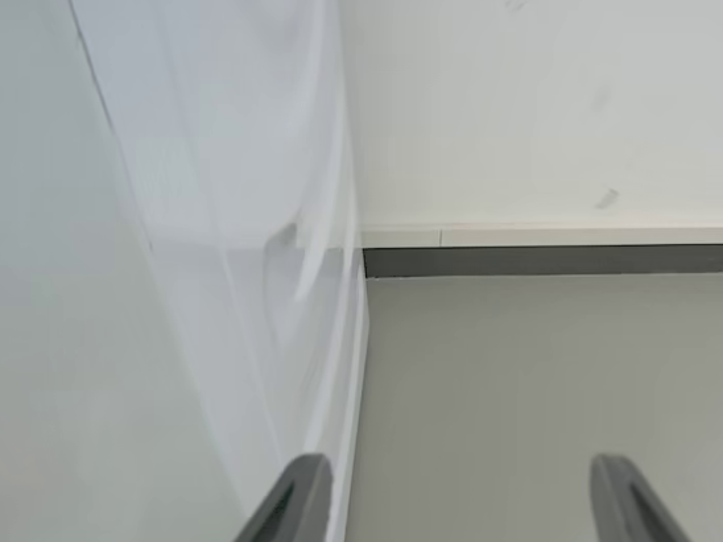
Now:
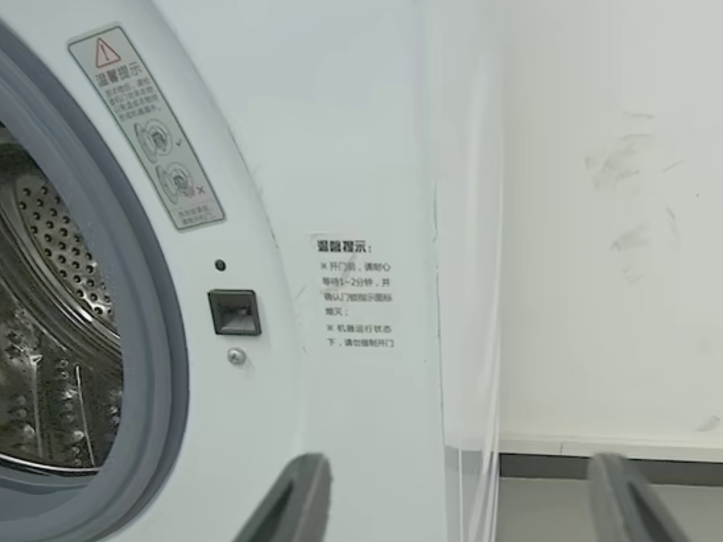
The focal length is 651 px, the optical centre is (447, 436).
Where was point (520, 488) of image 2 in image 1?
[391, 289]
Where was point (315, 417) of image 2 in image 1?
out of view
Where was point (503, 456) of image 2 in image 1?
[367, 253]
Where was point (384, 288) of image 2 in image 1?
out of view
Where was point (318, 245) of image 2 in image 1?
out of view
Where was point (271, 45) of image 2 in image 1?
out of view
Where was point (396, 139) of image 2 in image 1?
out of view
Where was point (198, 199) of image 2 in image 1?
out of view
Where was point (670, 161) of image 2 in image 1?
out of view
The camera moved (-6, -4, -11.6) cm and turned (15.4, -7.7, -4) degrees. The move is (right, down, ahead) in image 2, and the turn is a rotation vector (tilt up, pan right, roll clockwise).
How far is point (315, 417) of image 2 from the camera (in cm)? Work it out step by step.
In image 1: out of view, so can't triangulate
Depth by eye: about 30.9 cm
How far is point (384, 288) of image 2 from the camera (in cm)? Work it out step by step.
In image 1: out of view, so can't triangulate
Depth by eye: about 27.3 cm
